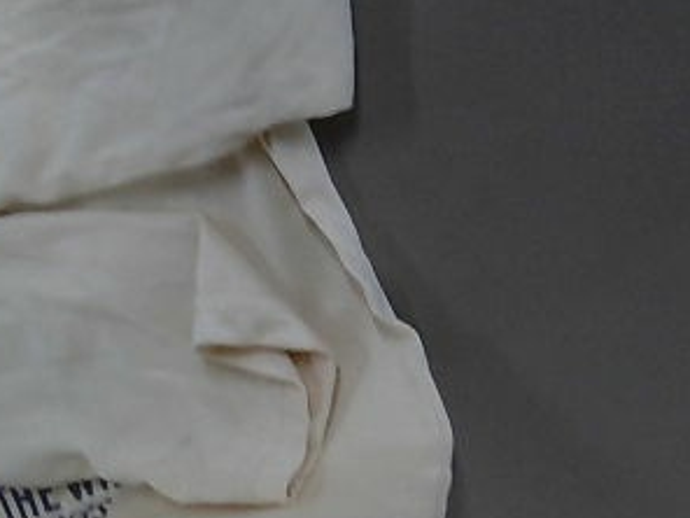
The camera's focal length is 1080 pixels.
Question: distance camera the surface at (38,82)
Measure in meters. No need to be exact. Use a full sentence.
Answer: The range from the camera to the surface at (38,82) is 0.37 meters.

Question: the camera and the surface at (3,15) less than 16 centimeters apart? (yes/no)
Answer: no

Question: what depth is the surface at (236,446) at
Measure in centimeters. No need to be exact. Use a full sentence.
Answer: The surface at (236,446) has a depth from the camera of 38 centimeters.

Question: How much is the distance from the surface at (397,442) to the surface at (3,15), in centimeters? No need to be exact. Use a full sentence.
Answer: The distance from the surface at (397,442) to the surface at (3,15) is 20 centimeters.

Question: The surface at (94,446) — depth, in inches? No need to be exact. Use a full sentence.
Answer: Relative to the camera, the surface at (94,446) sits at a depth of 15 inches.

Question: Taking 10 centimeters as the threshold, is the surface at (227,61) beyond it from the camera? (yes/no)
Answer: yes

